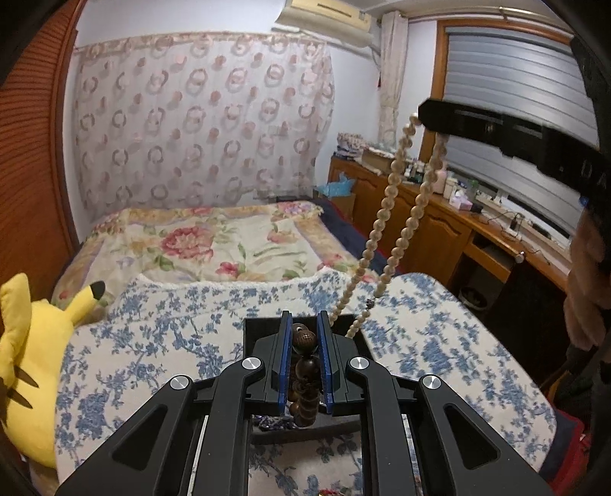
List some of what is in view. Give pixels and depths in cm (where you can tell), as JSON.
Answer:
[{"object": "black jewelry tray", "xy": [254, 332], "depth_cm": 24.4}, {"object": "dark brown wooden bead bracelet", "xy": [305, 339]}, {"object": "pearl necklace", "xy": [386, 213]}, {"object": "cluttered wooden sideboard", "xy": [438, 213], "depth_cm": 126.3}, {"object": "blue-flowered blanket", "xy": [172, 336], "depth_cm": 26.3}, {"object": "yellow plush toy", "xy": [26, 343]}]

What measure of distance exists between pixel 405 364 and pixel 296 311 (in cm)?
17.4

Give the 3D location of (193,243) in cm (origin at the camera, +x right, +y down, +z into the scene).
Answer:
(-49.6, -7.0, 96.4)

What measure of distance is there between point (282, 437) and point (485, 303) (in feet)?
5.24

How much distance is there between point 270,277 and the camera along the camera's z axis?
0.85m

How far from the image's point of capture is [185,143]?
1532mm

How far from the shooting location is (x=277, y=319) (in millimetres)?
249

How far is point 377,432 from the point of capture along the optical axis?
0.05 meters

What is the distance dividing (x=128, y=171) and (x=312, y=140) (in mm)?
1640

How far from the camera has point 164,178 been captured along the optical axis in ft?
5.26

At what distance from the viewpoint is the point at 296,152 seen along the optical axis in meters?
1.96

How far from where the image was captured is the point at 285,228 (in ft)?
3.89

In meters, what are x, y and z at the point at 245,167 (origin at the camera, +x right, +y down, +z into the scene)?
(-0.517, -0.797, 1.880)

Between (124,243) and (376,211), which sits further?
(376,211)

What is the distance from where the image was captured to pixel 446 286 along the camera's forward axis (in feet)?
4.18

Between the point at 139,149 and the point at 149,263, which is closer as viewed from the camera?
the point at 149,263

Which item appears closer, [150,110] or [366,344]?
[366,344]
